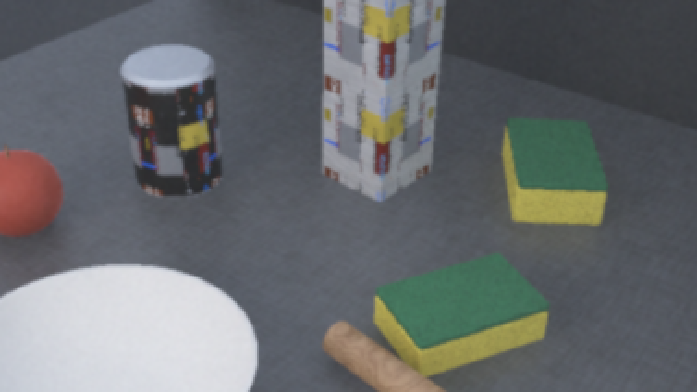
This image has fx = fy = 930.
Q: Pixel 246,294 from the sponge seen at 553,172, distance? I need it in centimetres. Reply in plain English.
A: The sponge seen at 553,172 lies at a distance from pixel 246,294 of about 27.1 cm.
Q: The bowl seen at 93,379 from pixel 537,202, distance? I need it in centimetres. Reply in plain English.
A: Pixel 537,202 lies at a distance from the bowl seen at 93,379 of about 37.3 cm.
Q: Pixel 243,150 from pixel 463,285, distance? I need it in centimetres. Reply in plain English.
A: Pixel 463,285 lies at a distance from pixel 243,150 of about 29.6 cm.
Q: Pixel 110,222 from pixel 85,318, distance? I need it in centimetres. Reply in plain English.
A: Pixel 85,318 lies at a distance from pixel 110,222 of about 14.6 cm.
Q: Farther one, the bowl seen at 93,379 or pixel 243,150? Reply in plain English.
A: Between the bowl seen at 93,379 and pixel 243,150, the more distant from the lens is pixel 243,150.
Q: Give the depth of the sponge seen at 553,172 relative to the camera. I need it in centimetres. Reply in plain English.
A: The camera's distance to the sponge seen at 553,172 comes out to 75.9 cm.
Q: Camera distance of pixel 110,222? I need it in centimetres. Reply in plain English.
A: Pixel 110,222 appears at a camera distance of 75.5 cm.
